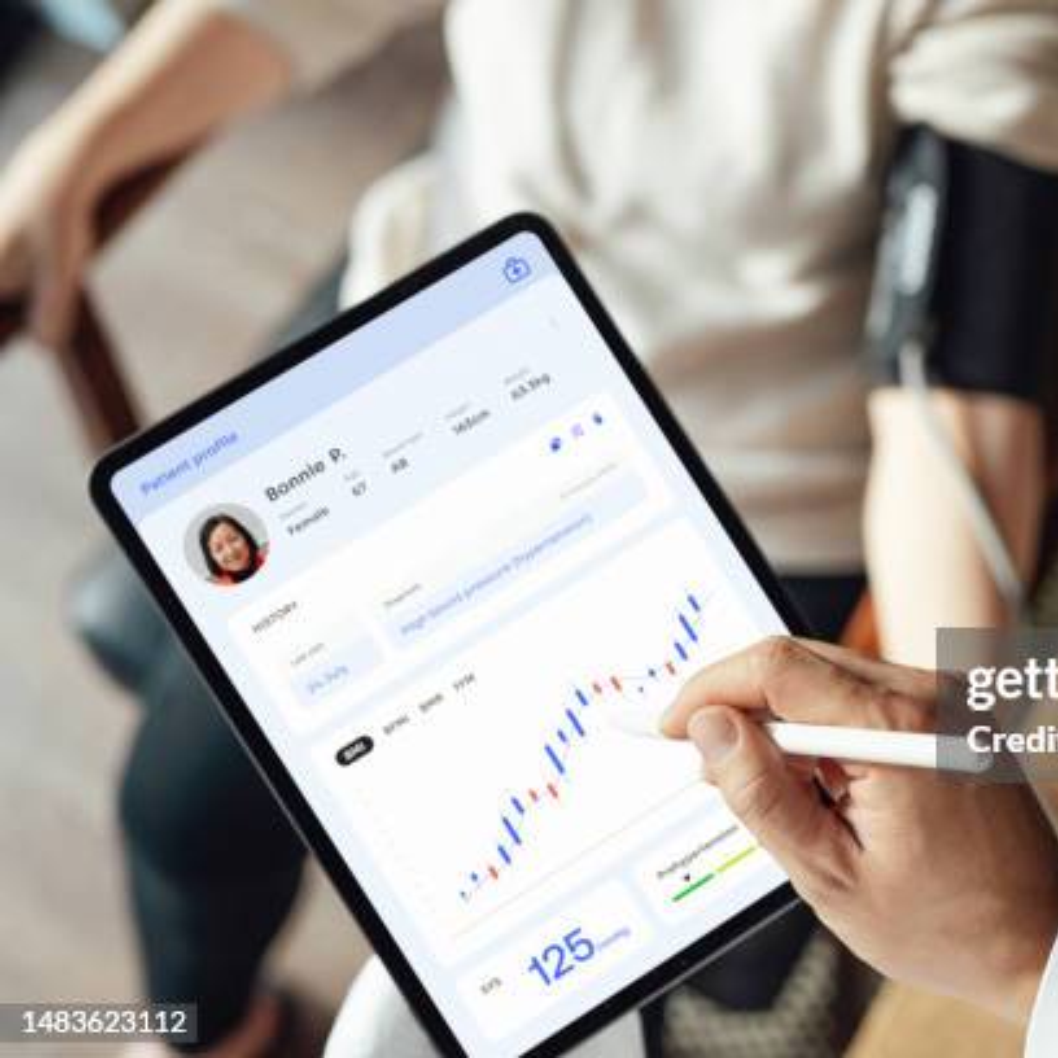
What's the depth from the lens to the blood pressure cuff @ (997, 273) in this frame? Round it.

46 in from the camera.

